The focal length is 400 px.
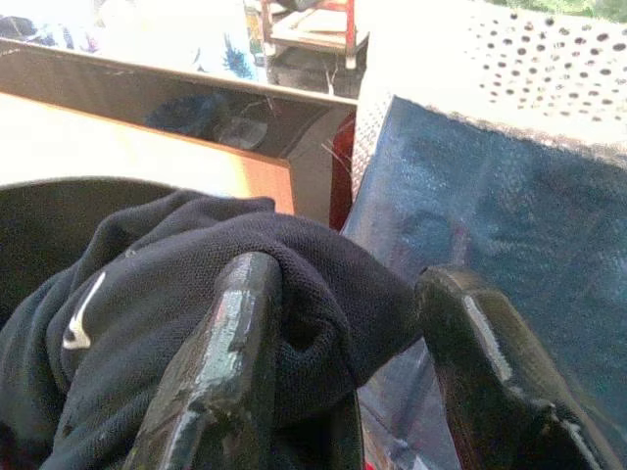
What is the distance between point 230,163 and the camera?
55.4 cm

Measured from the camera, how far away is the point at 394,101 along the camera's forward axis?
29.5 centimetres

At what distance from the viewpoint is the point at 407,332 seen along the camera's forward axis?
11.0cm

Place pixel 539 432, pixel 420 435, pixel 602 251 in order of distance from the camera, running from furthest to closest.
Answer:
pixel 420 435 → pixel 602 251 → pixel 539 432

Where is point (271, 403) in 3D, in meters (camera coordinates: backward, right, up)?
(-0.071, -0.008, -0.030)

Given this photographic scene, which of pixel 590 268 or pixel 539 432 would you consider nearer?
pixel 539 432

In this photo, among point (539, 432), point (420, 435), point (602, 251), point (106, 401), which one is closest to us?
point (539, 432)

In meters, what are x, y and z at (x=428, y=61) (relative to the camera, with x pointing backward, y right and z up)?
(-0.239, 0.068, 0.105)

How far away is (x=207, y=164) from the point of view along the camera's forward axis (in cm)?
57.6

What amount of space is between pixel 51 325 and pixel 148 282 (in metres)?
0.07

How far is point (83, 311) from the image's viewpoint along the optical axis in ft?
0.41

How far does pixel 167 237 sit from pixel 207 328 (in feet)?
0.25

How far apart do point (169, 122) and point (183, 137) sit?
3.0 cm

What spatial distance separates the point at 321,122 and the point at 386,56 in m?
0.16

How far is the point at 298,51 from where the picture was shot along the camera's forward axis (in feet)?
1.60

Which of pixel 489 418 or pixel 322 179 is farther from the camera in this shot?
pixel 322 179

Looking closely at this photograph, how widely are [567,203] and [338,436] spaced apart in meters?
0.21

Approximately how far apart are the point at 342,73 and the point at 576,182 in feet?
0.94

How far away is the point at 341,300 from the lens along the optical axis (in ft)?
0.35

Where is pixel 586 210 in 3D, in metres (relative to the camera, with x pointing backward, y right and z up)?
(-0.227, 0.156, 0.014)

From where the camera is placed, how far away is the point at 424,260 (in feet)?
1.08

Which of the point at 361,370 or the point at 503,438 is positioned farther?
the point at 361,370

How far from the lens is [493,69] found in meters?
0.21
